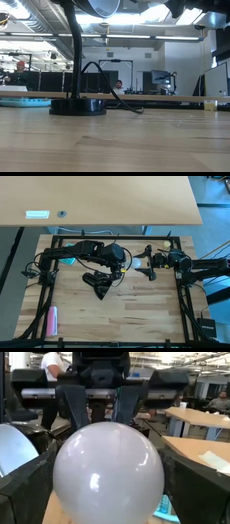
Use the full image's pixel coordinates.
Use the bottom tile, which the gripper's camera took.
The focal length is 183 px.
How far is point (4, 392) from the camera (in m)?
0.635
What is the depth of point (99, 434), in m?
0.094
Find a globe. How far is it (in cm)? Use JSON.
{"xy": [106, 476], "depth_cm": 8.2}
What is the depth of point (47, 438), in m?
0.265
